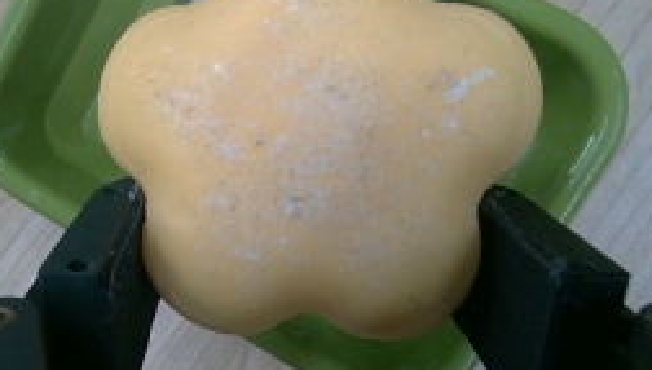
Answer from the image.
distance from camera to pixel [135, 60] - 6.8 cm
distance from camera to pixel [115, 236] - 6.8 cm
distance from camera to pixel [164, 296] - 7.4 cm
distance from camera to pixel [190, 296] - 7.0 cm
distance from camera to pixel [560, 172] - 12.4 cm
distance from camera to pixel [425, 195] - 6.9 cm
distance between pixel [135, 60] and pixel [560, 172] - 9.1 cm
